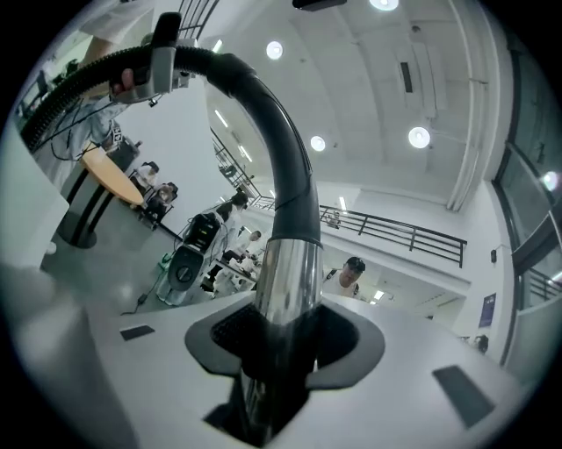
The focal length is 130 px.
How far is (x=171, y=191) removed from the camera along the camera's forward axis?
9.097 feet

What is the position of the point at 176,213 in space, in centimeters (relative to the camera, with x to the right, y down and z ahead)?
(-299.3, -37.4, 307.9)

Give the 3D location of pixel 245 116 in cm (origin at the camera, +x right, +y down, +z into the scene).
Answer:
(-193.7, -551.4, 534.8)

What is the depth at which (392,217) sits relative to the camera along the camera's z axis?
3.089 m

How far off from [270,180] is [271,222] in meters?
4.346

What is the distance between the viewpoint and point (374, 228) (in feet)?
10.139

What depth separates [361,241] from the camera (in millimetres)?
2846

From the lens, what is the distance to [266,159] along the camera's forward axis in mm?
7251

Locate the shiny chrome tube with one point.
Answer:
[285, 281]

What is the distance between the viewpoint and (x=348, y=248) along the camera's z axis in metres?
2.999

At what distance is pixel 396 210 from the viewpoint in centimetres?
315.4

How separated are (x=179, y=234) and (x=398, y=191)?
22.280 feet

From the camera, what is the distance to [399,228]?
2818 mm

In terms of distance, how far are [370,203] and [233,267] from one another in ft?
13.865
